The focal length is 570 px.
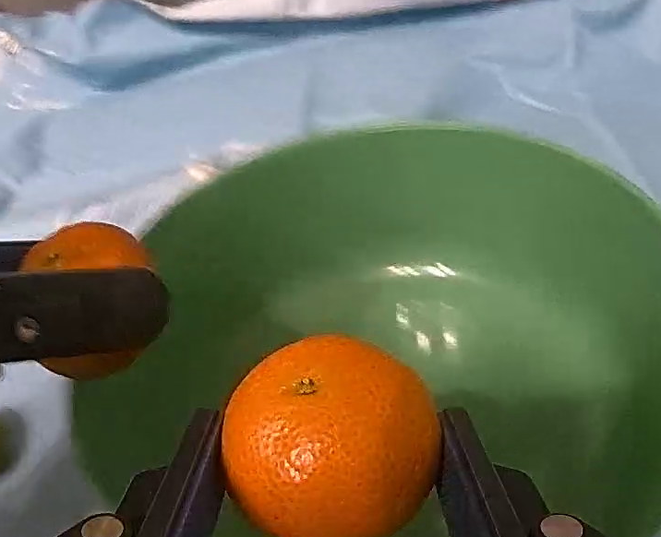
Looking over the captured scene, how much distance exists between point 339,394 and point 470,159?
0.159m

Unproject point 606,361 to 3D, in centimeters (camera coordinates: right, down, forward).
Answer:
(11.0, 3.7, 20.6)

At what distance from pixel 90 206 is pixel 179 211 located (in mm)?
138

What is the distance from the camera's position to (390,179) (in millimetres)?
248

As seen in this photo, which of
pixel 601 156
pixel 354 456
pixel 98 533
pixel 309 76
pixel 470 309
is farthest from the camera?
pixel 309 76

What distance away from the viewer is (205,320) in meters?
0.237

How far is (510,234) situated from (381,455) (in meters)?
0.165

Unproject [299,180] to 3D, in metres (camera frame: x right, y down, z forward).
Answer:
(-0.013, -0.038, 0.245)

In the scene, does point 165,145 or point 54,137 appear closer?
point 165,145

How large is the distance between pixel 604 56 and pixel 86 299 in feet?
1.478

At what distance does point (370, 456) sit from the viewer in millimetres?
96

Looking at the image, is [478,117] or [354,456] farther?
[478,117]

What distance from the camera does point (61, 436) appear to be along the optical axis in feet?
0.795

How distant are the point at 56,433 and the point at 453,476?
21.8 centimetres

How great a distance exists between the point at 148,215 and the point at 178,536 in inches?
10.60

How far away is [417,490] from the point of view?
0.100 meters

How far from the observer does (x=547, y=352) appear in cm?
22.4

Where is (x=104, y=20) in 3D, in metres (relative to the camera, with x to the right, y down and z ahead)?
(-0.225, -0.248, 0.498)

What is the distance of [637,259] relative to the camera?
18.7 centimetres

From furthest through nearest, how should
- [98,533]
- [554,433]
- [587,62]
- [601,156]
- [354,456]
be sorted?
[587,62], [601,156], [554,433], [354,456], [98,533]

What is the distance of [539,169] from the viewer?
0.217m

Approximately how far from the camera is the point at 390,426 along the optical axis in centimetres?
10.0

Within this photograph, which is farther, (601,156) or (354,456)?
(601,156)
